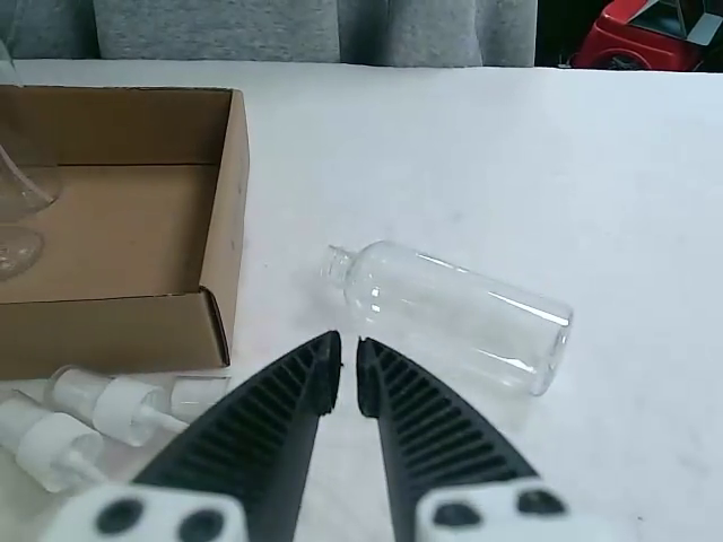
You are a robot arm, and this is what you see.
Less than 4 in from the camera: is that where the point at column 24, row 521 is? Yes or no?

no

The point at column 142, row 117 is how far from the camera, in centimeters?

Approximately 34.9 cm.

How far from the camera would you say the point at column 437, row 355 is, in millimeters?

282 mm from the camera.

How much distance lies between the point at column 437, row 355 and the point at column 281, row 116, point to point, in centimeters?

Looks like 26.7 cm.

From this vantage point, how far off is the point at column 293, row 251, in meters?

I'd say 0.331 m.

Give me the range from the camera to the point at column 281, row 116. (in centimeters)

44.2 cm or so.

